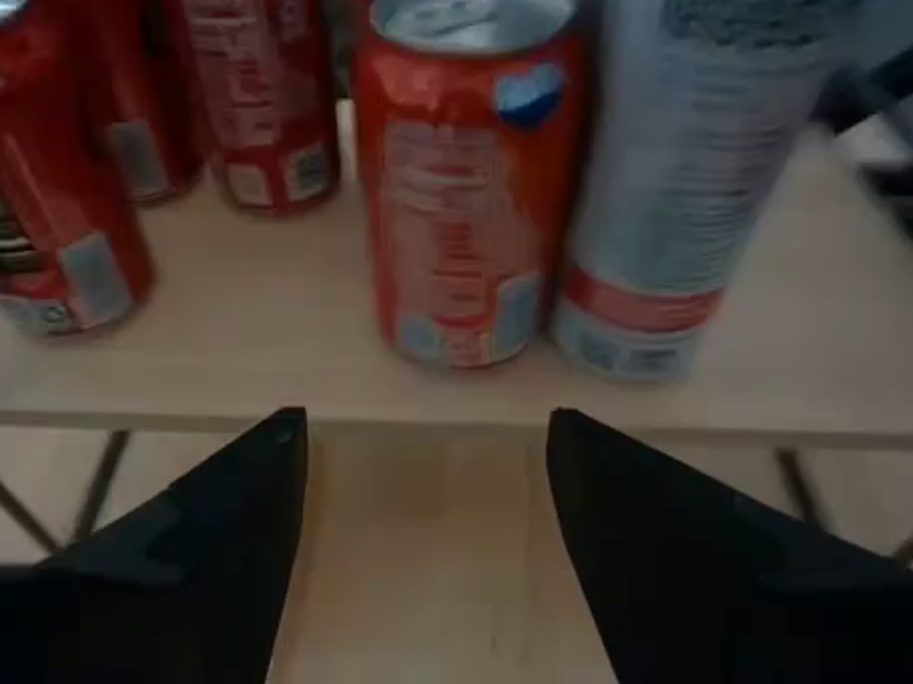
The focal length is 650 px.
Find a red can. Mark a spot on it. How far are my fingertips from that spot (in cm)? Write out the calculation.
Where the fingertips would meet: at (433, 442), depth ≈ 11.0 cm
Red can: at (241, 5), depth ≈ 24.0 cm
Forward = object depth - fingertip depth = 24.0 - 11.0 = 13.0 cm
Right of the fingertips ≈ -5.9 cm
Down from the fingertips ≈ -13.9 cm
Straight-line distance = √(forward² + right² + down²) = √(13.0² + (-5.9)² + (-13.9)²) = 19.9 cm
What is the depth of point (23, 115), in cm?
19.6
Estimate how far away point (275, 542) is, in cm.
8.4
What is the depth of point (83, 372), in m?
0.259
